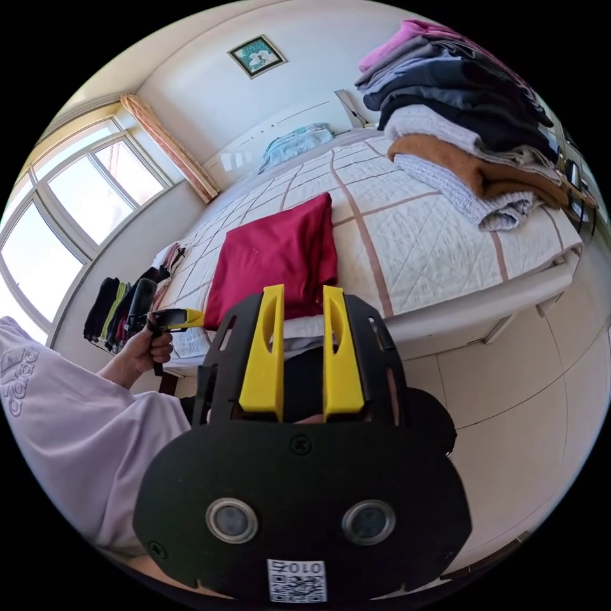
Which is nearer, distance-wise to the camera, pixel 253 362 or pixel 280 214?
pixel 253 362

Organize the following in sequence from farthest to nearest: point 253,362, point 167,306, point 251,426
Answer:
point 167,306
point 253,362
point 251,426

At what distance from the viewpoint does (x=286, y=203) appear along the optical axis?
0.477m

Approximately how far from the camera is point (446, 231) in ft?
0.592

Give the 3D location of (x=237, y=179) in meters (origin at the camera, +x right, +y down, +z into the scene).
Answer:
(-0.860, -1.642, 1.773)

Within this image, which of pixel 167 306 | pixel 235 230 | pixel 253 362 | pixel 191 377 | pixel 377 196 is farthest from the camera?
pixel 191 377

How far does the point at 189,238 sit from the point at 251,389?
1336mm

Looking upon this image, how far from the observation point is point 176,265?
0.728m

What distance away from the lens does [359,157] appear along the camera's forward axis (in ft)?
1.596

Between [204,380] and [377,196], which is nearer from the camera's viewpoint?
[204,380]

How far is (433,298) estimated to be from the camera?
199 millimetres

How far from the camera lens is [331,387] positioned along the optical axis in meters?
0.066

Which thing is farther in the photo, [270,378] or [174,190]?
[174,190]

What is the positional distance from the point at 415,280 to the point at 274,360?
8.29 inches

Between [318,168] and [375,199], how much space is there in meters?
0.484

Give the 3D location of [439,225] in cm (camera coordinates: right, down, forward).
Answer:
(18.4, -11.8, 18.8)

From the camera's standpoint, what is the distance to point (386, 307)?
8.89 inches

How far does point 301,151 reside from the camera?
121.9cm

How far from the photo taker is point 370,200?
0.285 m

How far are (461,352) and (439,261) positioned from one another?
58.6 cm

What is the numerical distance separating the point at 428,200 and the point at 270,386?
0.335m

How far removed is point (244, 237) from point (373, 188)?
11.62 inches

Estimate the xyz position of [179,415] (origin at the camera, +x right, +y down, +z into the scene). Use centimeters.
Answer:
(-23.6, 19.5, 25.0)
